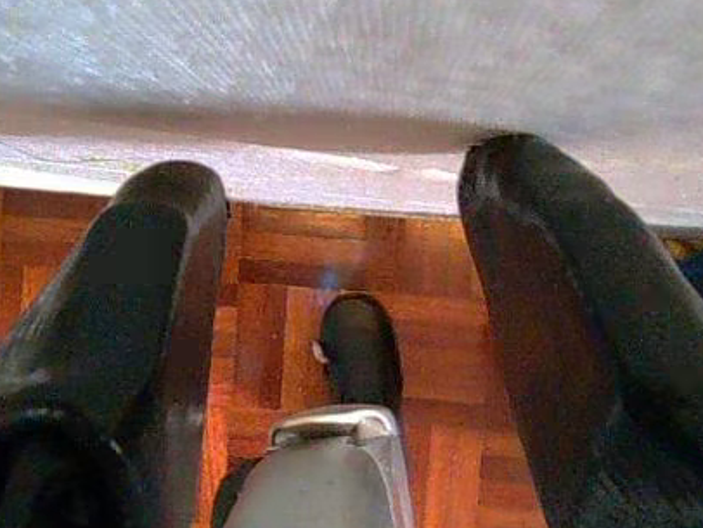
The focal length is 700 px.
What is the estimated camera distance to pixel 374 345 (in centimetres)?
62.7

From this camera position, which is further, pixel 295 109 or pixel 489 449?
pixel 489 449

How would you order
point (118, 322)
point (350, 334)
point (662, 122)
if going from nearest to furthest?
point (118, 322) < point (662, 122) < point (350, 334)

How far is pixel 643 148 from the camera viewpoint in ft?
0.35

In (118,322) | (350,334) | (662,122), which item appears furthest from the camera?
(350,334)

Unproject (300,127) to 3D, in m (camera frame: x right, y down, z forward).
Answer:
(-0.008, -0.020, 0.102)

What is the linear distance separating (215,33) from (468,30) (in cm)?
2.4

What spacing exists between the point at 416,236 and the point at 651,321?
0.60 meters

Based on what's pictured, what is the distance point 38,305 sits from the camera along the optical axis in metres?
0.07

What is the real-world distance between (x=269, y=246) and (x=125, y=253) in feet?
1.99

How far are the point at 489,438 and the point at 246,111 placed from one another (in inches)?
24.33

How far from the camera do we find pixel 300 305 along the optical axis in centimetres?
67.2

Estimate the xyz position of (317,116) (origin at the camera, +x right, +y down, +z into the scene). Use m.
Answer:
(-0.005, -0.020, 0.094)

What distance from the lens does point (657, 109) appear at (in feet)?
0.25

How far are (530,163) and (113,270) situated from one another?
0.05m

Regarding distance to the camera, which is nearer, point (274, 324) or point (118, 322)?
point (118, 322)

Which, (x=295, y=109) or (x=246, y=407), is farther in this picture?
(x=246, y=407)

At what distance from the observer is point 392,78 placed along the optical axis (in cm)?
7.5

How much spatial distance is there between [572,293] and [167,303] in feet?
0.13

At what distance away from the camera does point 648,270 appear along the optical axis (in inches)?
2.65

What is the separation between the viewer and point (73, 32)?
6.8 cm

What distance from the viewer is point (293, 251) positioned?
0.67m

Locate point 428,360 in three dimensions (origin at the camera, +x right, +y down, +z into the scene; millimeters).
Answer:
(72, 93, 664)
